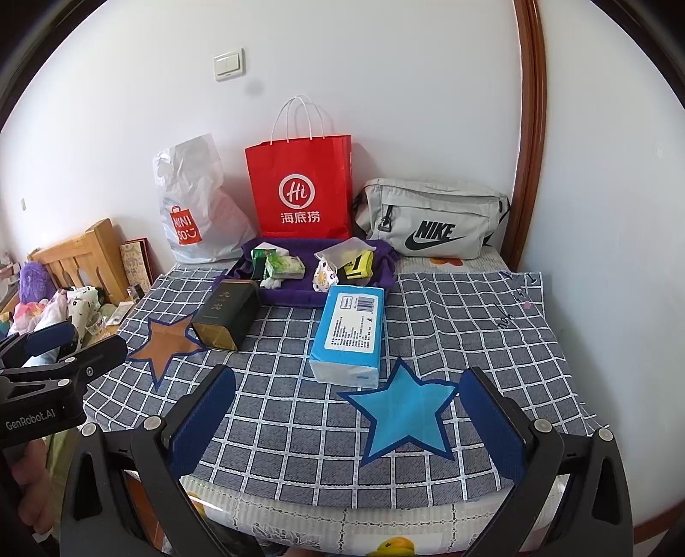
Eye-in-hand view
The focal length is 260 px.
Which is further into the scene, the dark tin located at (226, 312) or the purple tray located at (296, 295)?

purple tray

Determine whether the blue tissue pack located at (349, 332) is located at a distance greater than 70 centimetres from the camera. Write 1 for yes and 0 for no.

0

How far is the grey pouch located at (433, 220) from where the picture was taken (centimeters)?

56.1

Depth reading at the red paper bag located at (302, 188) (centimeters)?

55.9

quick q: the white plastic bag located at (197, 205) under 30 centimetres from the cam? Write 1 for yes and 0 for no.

0

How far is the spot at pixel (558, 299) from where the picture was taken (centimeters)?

49.9

